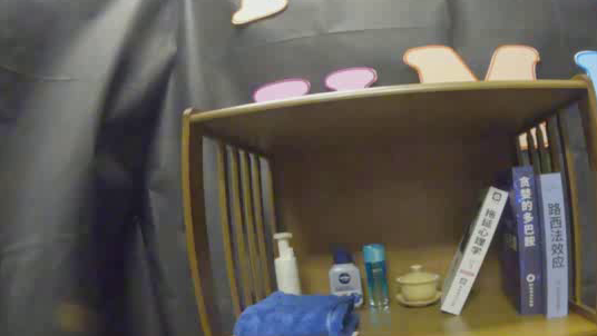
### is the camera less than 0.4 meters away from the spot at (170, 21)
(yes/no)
No

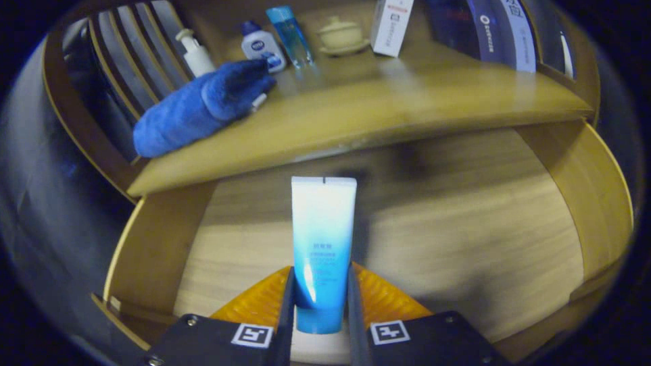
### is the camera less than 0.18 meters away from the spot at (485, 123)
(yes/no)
Yes

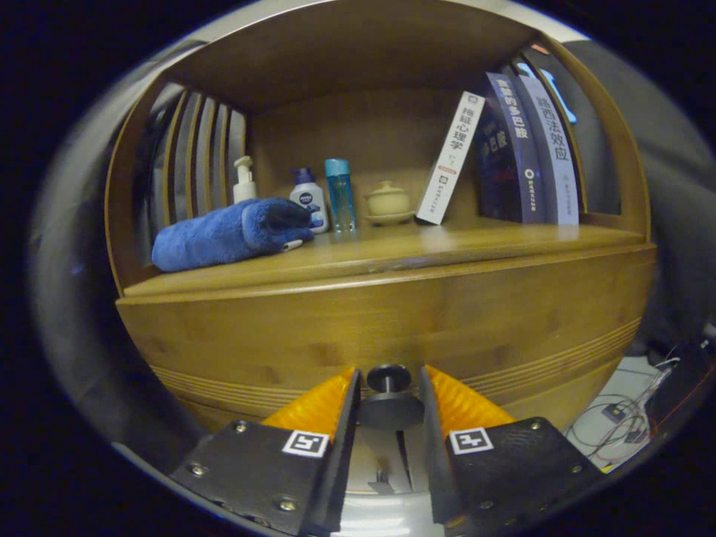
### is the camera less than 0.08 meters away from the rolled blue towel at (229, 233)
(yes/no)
No

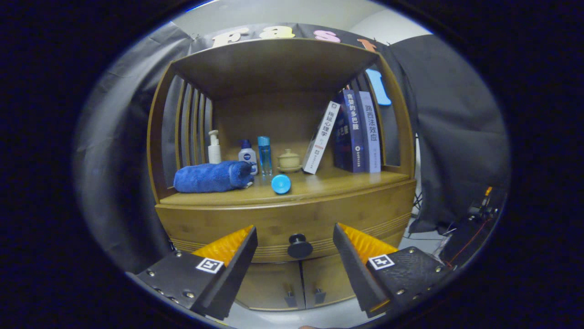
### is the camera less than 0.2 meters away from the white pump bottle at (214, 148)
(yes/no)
No

